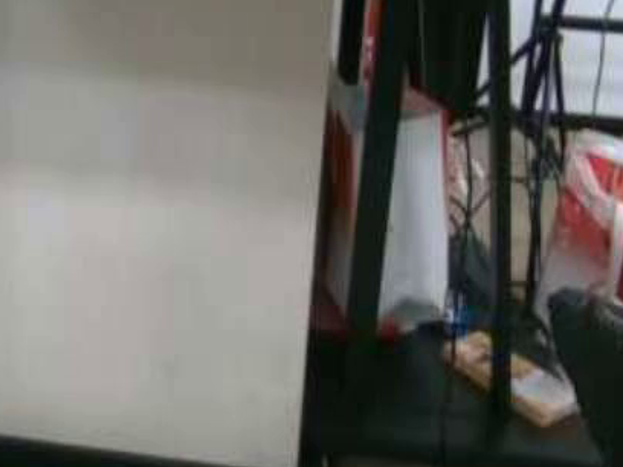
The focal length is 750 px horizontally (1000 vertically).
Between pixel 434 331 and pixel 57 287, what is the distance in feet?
2.181

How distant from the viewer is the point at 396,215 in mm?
1130

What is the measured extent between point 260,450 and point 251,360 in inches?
3.92

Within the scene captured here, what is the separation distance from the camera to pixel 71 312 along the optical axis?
90.9 cm

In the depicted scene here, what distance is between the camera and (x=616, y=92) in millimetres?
3019

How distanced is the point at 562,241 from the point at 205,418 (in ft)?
2.503

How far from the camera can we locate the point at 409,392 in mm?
1147

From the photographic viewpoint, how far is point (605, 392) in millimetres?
114

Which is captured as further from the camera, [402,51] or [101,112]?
[402,51]

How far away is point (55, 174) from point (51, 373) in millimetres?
204

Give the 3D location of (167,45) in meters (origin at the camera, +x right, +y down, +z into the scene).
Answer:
(-0.162, -0.158, 0.833)

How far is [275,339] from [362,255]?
0.172 metres

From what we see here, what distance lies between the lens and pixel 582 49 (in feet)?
9.694

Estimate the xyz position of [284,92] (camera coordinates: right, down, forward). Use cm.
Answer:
(-3.2, -11.7, 85.5)

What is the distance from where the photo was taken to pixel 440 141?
1.159 metres

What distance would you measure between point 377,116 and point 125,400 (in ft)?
1.397

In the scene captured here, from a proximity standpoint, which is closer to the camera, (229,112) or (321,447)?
(229,112)

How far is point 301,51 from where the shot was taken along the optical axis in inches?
33.29

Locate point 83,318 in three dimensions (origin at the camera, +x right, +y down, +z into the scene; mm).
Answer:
(-287, 82, 912)

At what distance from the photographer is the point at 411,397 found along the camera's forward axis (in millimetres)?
1139
